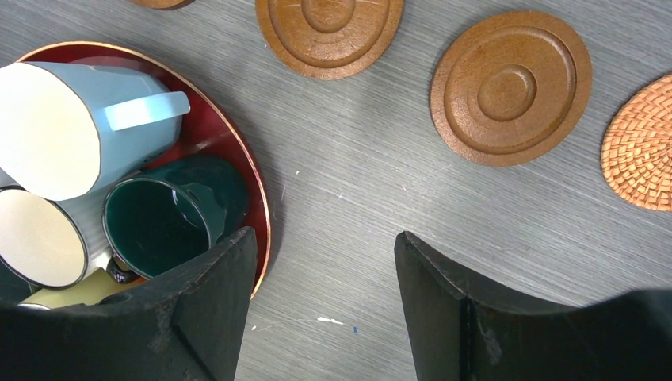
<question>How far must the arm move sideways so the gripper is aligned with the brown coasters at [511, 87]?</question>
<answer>136 mm right.</answer>
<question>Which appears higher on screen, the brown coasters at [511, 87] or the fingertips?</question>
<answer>The brown coasters at [511, 87].</answer>
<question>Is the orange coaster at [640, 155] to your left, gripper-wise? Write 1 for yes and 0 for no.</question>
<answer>0</answer>
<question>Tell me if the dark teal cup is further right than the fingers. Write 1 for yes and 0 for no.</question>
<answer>0</answer>
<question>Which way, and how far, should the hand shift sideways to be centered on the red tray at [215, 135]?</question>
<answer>99 mm left.</answer>
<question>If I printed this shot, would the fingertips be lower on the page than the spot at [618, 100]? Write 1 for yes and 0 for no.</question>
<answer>1.</answer>
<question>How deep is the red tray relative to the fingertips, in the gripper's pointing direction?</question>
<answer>153 mm.</answer>
